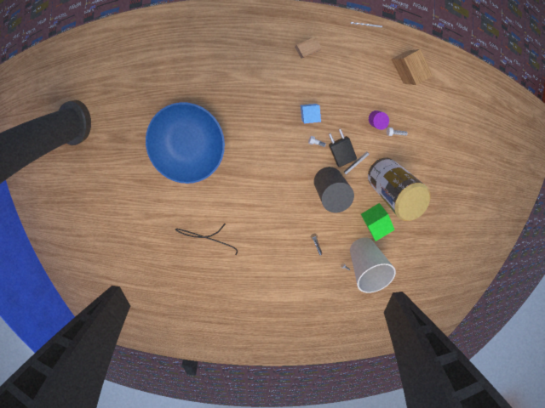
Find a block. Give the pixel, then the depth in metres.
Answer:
(308, 47), 0.298 metres

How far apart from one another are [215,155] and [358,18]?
33.5 centimetres

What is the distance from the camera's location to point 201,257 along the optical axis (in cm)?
51.3

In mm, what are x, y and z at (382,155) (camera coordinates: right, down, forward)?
(203, -90, 409)

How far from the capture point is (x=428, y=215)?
479mm

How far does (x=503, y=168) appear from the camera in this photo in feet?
1.381

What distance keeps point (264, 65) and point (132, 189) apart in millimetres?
340

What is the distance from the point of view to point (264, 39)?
31.3 centimetres

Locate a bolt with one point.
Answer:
(316, 141)

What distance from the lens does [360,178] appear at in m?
0.432

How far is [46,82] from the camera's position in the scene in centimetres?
29.8

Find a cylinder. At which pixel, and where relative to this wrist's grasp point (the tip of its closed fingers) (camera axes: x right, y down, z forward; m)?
[333, 189], offset (0.102, -0.061, 0.280)

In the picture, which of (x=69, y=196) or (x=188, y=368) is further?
(x=188, y=368)

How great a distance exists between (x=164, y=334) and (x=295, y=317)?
0.453 m

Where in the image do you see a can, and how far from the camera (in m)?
[398, 189], 0.321 m

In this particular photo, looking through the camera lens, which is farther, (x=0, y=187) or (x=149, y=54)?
(x=0, y=187)

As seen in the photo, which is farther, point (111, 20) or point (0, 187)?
point (0, 187)

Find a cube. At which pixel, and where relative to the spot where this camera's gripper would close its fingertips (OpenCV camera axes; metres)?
[310, 113], offset (0.066, -0.178, 0.263)

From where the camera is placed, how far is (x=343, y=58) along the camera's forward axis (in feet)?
1.074

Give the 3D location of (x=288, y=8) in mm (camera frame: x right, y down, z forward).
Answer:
(24, -302, 287)

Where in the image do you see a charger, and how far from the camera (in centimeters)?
[342,150], 39.0 centimeters

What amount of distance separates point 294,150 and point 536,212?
108.18 inches

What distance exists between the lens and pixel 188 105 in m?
0.335
